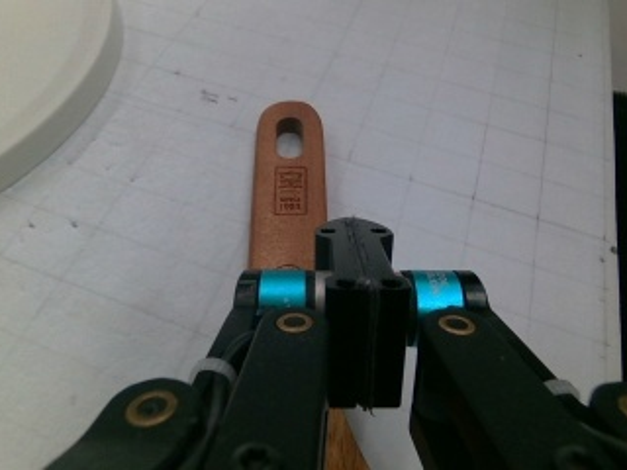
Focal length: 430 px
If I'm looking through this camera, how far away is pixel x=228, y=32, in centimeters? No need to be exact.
20 cm, roughly.
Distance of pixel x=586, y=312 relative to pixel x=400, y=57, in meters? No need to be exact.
Roughly 0.13 m.
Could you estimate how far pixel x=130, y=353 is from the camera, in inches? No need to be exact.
Maybe 5 in.
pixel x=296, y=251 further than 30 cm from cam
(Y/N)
N.
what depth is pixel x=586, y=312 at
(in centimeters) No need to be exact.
14 cm, roughly.
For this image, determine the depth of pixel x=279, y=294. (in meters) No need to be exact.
0.07 m from the camera.
